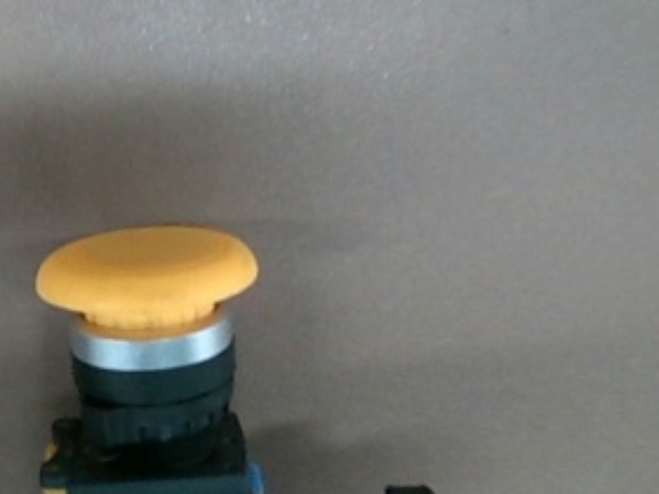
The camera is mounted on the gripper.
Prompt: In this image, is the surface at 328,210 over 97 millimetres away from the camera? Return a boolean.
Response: True

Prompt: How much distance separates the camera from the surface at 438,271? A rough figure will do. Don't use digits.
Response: One hundred ninety-three millimetres

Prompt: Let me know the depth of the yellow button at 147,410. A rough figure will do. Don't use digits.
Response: One hundred sixty-two millimetres

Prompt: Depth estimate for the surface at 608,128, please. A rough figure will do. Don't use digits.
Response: One hundred ninety-four millimetres

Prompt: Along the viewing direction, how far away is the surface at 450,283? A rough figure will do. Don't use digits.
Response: One hundred ninety-four millimetres

